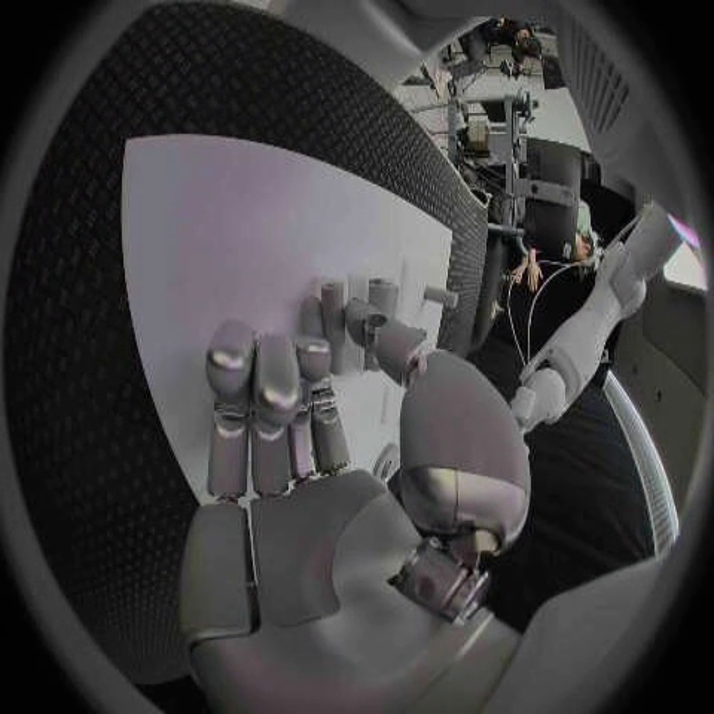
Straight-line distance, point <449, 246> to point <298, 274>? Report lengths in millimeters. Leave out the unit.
288
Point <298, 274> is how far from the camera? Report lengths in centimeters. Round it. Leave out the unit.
12
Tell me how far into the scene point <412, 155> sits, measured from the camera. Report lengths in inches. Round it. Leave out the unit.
7
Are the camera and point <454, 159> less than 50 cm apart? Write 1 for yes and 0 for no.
0
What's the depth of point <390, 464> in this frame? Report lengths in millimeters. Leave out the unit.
302
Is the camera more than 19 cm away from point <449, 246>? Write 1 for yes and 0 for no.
1
